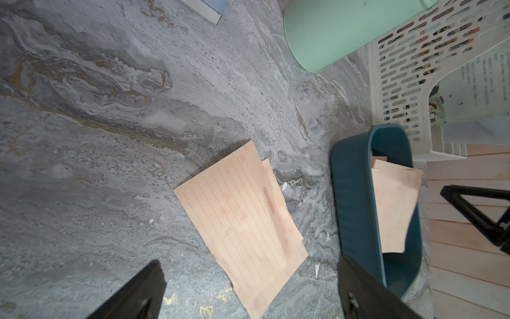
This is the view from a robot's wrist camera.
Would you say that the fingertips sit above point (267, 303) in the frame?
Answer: yes
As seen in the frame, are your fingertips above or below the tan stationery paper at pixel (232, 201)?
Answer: below
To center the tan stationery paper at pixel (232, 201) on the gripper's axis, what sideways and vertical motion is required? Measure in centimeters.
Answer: left by 2.0 and down by 3.5
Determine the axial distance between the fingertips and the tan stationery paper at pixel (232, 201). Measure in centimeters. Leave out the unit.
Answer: 9.5
